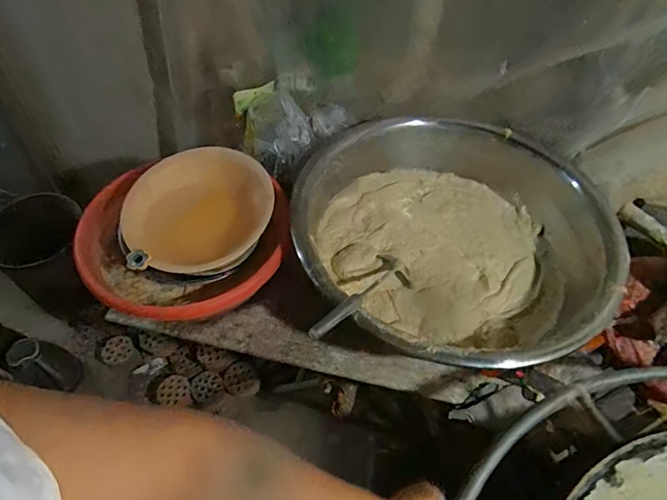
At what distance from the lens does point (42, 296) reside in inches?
51.11

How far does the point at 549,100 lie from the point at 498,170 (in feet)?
0.578

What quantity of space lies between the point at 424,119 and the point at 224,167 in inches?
18.27

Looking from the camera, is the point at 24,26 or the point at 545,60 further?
the point at 24,26

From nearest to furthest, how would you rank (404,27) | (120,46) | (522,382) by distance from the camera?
(522,382)
(404,27)
(120,46)

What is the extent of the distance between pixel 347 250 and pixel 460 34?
514mm

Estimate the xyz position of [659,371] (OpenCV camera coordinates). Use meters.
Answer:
(0.465, 0.173, 0.625)

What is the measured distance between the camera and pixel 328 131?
39.41 inches

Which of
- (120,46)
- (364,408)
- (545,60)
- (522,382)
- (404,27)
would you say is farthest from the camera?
(364,408)

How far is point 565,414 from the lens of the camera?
29.80 inches

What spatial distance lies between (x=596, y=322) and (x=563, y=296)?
0.180m

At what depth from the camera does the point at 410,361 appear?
0.815m

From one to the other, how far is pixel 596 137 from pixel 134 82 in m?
1.120

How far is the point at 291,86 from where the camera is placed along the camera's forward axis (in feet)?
3.429

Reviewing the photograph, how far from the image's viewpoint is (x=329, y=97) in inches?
41.58

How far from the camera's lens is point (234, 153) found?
0.858 metres

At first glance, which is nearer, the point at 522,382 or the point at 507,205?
the point at 522,382

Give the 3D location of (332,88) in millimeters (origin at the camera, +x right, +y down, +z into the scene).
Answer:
(-2, -385, 1049)

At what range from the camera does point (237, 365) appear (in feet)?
4.489

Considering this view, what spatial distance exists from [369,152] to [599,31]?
1.591 ft

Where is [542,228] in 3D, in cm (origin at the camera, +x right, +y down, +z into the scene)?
(45.3, -4.7, 95.1)

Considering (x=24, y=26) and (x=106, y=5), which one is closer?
(x=106, y=5)

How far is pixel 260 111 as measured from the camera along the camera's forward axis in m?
0.967
